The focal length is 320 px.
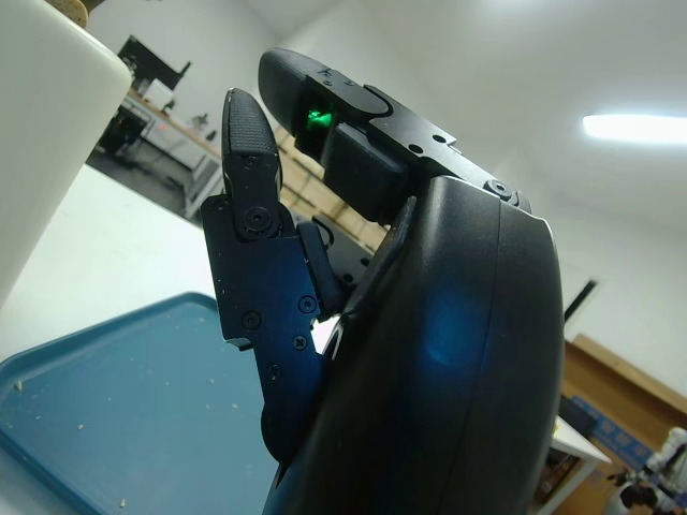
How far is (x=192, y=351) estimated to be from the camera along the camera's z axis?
275 mm

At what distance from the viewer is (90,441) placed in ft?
0.53

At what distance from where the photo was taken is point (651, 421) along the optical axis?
2281 millimetres

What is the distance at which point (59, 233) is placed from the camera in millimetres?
295

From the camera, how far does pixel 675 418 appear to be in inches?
86.97

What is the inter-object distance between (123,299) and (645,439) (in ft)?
11.12

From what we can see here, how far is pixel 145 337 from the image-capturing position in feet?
0.83

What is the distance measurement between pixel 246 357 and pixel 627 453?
3211 millimetres

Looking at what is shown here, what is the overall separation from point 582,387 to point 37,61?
3501 millimetres

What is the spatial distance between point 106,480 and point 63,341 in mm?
88

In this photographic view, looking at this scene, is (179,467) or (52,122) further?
(179,467)

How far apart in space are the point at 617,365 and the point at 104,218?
347.1cm

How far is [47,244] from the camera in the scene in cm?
27.3

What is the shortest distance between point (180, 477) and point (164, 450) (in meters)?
0.02

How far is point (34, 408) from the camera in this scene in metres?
0.16

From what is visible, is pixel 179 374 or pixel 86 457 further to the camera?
pixel 179 374

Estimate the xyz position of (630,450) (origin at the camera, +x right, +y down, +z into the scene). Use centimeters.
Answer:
(213.1, 141.3, 224.8)

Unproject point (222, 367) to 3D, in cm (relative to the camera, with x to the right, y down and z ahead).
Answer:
(-9.8, 10.0, 28.4)

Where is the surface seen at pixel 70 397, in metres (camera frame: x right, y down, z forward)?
(-0.145, 0.079, 0.175)

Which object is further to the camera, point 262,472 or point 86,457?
point 262,472

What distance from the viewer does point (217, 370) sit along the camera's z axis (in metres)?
0.28
